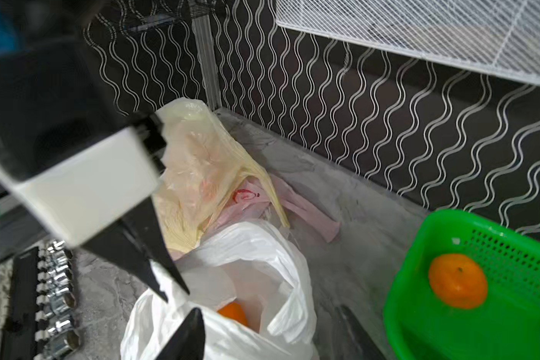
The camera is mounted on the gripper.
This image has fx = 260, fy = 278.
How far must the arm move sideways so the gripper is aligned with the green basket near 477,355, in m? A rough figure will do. I need to move sideways to line up with the green basket near 477,355, and the move is 0.29 metres right.
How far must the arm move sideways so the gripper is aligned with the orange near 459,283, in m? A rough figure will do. I need to move sideways to line up with the orange near 459,283, and the move is 0.28 metres right.
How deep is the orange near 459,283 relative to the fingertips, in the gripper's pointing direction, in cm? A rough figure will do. The orange near 459,283 lies ahead of the gripper tips, along the gripper axis, by 22 centimetres.
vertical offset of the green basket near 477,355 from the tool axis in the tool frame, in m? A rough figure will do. The gripper's vertical error to the green basket near 477,355, expressed in its own frame, is 0.28 metres down.
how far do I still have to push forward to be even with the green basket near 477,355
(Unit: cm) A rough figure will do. In the pointing direction, the distance still to close between the jaws and the green basket near 477,355 is 16 centimetres.
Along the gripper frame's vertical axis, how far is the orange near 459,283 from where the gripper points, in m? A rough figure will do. The up/down offset of the orange near 459,283 from the tool axis, in the gripper's frame, is 0.22 metres down.
